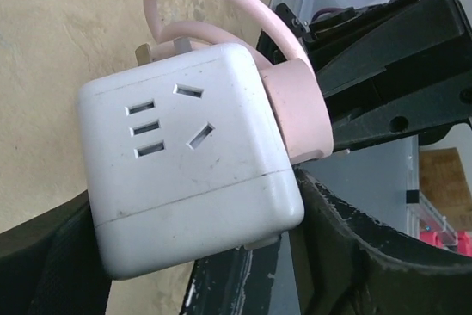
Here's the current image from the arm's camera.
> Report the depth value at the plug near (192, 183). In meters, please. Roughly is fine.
0.10
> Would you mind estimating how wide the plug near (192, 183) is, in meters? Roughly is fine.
0.05
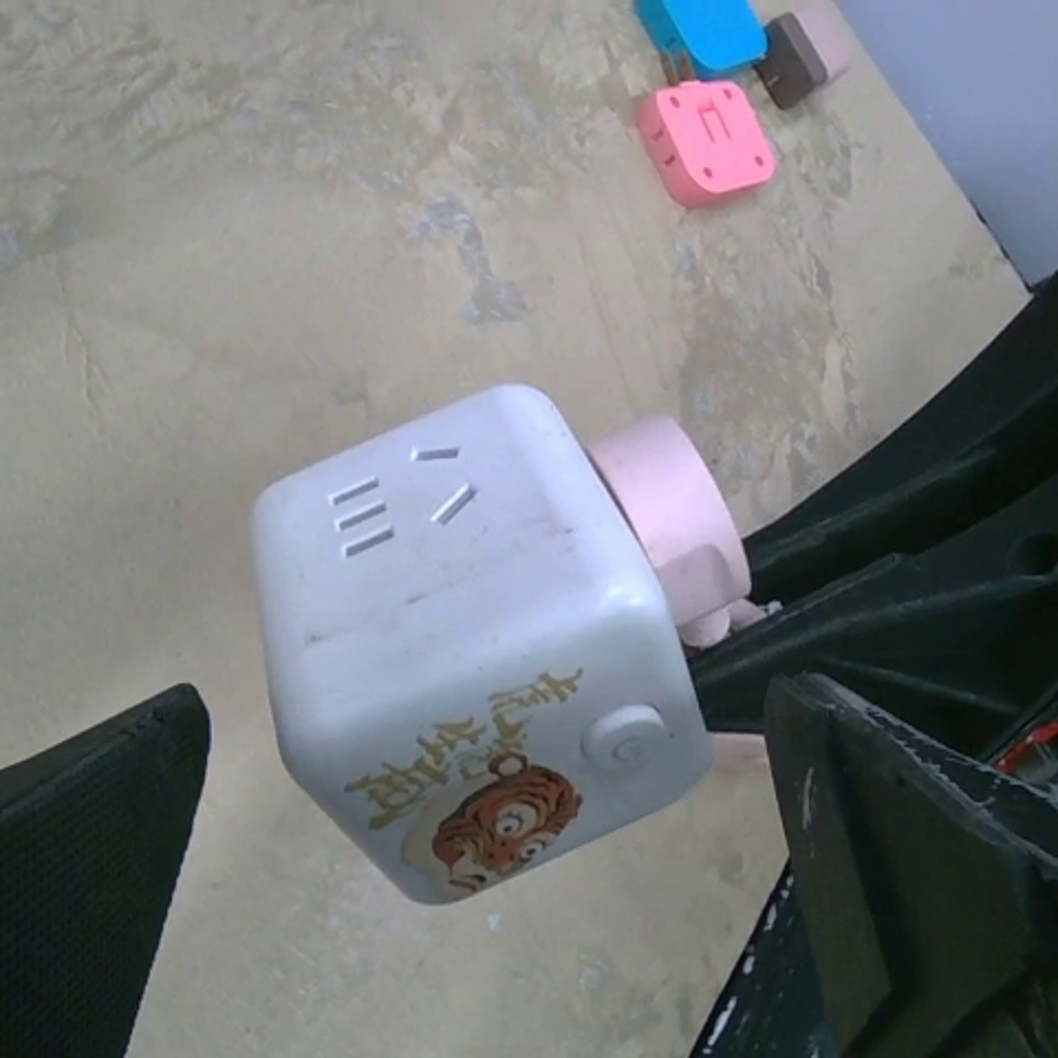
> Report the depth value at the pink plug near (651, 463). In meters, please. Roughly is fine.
0.16
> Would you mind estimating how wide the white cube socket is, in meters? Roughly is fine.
0.06
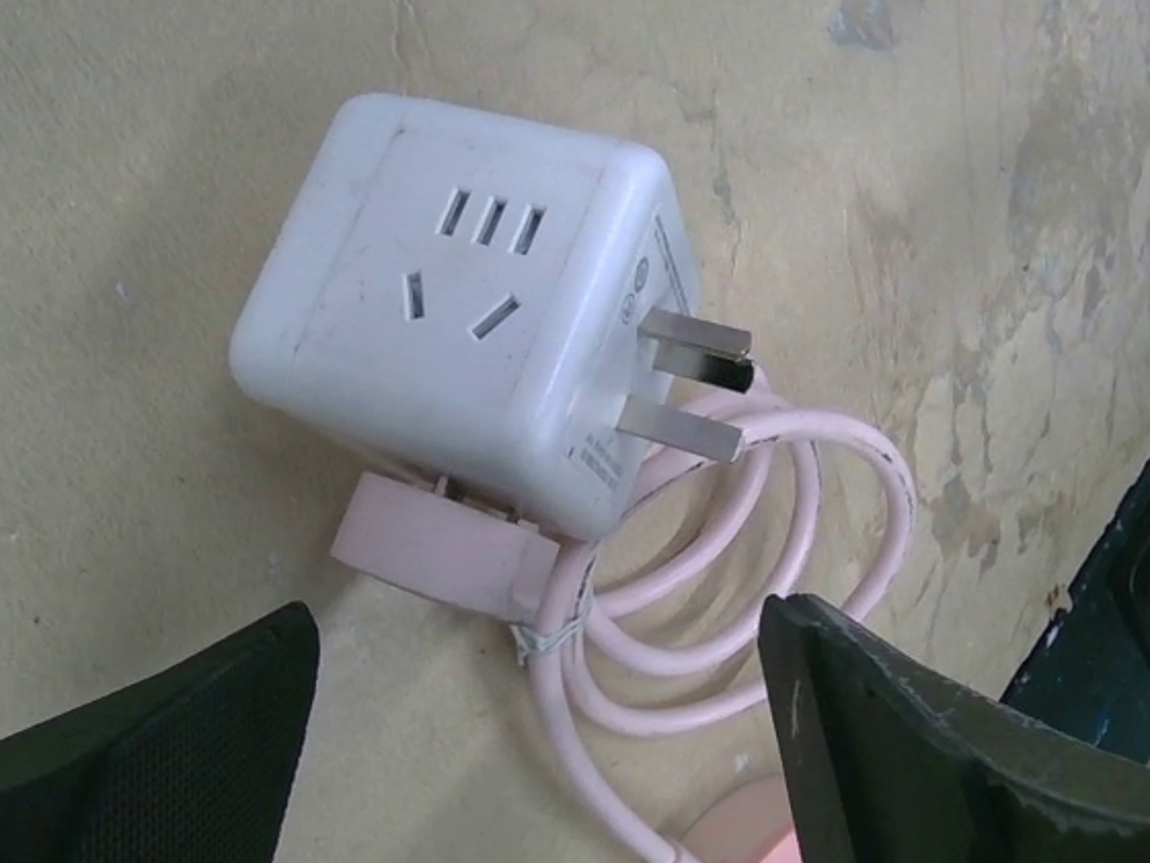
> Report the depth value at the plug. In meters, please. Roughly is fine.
0.13
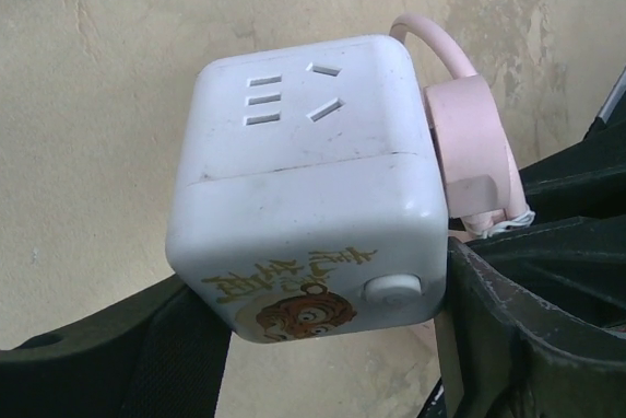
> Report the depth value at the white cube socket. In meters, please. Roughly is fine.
0.09
